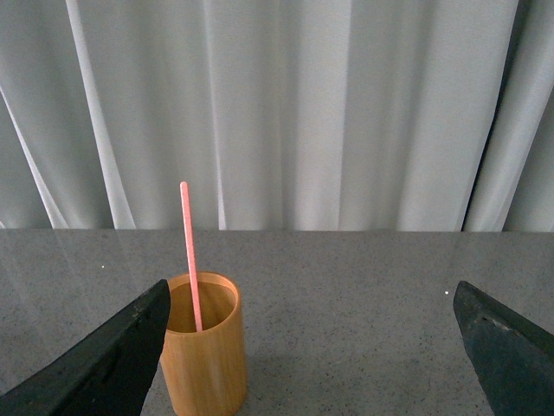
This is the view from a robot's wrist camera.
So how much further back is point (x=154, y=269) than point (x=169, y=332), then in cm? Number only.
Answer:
28.0
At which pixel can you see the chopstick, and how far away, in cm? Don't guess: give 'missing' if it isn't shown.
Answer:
(x=191, y=255), 33.5 cm
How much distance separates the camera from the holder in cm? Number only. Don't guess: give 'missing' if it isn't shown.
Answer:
28.8
